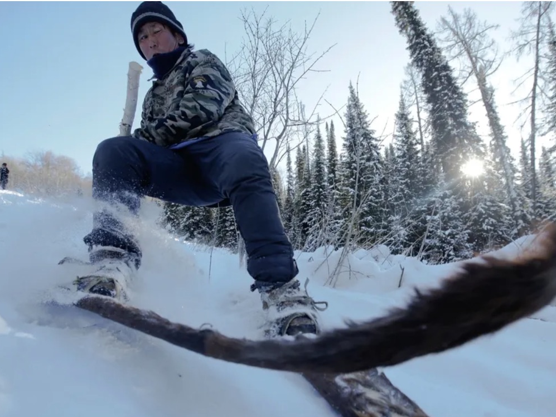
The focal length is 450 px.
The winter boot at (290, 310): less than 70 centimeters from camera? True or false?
False
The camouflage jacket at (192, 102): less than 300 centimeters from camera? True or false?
True
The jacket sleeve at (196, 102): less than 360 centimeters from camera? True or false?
True
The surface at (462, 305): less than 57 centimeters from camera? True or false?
False
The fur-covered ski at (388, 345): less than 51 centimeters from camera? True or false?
False
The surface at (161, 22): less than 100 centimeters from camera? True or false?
False
